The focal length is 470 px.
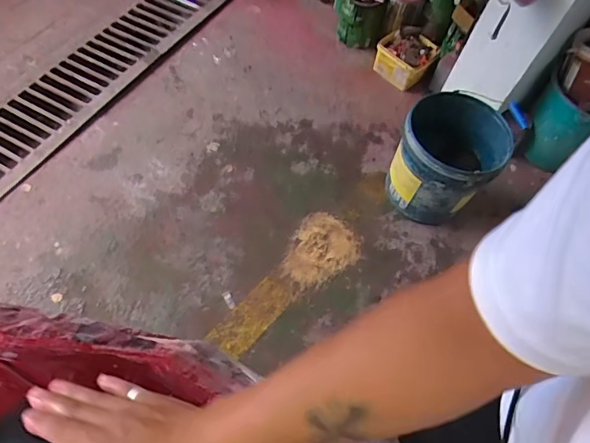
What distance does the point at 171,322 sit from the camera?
1.287 m

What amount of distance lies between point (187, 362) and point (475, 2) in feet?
5.108

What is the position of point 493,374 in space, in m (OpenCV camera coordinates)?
(0.137, 0.106, 0.325)

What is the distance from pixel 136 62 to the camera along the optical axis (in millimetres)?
1927

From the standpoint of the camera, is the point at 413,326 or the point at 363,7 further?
the point at 363,7

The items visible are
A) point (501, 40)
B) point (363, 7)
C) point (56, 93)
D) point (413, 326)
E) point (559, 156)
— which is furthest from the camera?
point (363, 7)

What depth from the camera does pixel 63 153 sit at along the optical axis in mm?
1624

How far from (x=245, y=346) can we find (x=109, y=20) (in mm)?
1609

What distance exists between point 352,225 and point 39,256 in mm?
952

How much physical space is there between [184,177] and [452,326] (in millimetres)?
1389

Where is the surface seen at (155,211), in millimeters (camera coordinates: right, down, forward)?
(-450, -30, 1518)

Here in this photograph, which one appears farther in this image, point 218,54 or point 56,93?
point 218,54

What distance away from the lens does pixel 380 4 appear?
6.582 ft

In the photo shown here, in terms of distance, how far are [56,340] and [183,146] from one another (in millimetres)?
1216

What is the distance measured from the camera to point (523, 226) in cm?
27.6

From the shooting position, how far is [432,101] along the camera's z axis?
4.803 feet

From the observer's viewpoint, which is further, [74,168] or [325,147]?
[325,147]

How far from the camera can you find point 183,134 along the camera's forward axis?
5.594ft

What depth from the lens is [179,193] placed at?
156.6 centimetres

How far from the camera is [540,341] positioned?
10.47 inches

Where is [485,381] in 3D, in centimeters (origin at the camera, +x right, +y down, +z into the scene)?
(13.3, 11.2, 32.8)

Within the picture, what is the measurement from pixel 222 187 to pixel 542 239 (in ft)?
4.694

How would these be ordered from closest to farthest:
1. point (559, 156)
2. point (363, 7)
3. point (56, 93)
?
point (559, 156) < point (56, 93) < point (363, 7)
